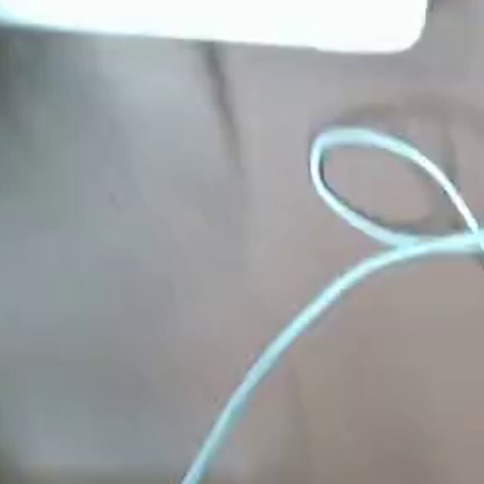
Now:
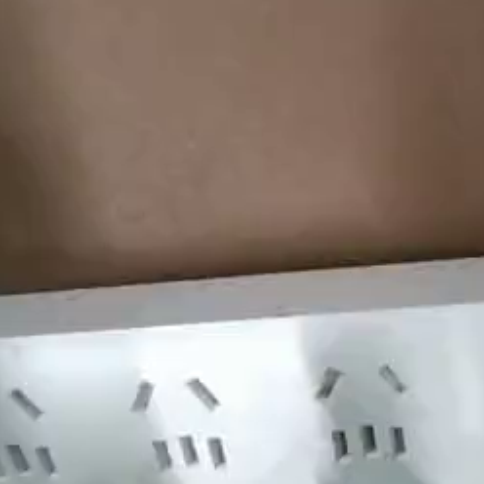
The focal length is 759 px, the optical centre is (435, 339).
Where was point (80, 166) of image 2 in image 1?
out of view
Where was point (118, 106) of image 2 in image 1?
out of view
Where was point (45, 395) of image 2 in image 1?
out of view
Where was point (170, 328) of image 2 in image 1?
out of view
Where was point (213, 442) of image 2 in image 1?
out of view
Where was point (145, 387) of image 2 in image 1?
out of view
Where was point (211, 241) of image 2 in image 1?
out of view
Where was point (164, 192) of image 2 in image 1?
out of view
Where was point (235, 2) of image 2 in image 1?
out of view
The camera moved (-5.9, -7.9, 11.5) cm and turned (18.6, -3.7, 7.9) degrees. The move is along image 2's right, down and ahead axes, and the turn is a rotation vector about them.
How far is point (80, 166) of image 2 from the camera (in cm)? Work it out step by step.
Match in image 1: out of view, so can't triangulate
Estimated depth ≈ 16.9 cm
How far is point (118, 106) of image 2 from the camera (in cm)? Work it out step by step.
Match in image 1: out of view, so can't triangulate
Estimated depth ≈ 16.3 cm
